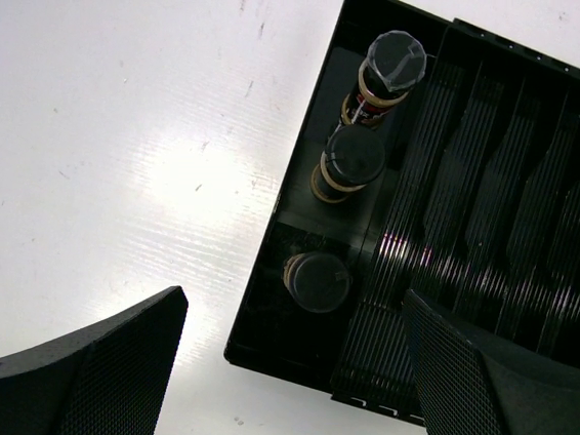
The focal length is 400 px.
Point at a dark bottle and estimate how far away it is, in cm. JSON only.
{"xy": [392, 67], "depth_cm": 26.5}
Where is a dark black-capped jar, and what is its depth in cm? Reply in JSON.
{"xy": [351, 163], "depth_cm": 26.4}
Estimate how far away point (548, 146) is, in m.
0.374
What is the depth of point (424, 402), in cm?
12.3
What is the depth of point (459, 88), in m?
0.367
